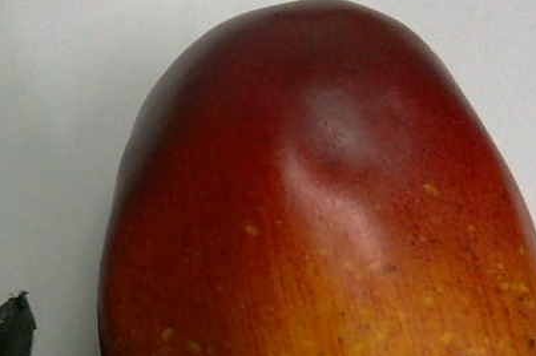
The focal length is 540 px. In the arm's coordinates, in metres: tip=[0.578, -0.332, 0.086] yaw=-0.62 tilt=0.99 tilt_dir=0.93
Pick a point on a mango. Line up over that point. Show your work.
Mango: at (335, 290)
Spot straight below the gripper: (247, 301)
Error right in the picture ≈ 0.006 m
Error up in the picture ≈ -0.008 m (measured in the arm's xy plane; from this camera angle, the point appears above the landing spot)
Picture right, in the arm's axes = (cos(yaw), sin(yaw)) = (cos(-0.62), sin(-0.62)) = (0.814, -0.581)
Picture up, in the arm's axes = (-sin(yaw), cos(yaw)) = (0.581, 0.814)
Move = error right · picture right + error up · picture up = 0.006 · (0.814, -0.581) + (-0.008) · (0.581, 0.814) = (0.000, -0.010) m
Target = tip + move = (0.578, -0.332) + (0.000, -0.010) = (0.578, -0.342) m
Length of the move = √(0.000² + (-0.010)²) = 0.010 m
Already lined up (within 0.02 m)? 0.010 < 0.02, so yes
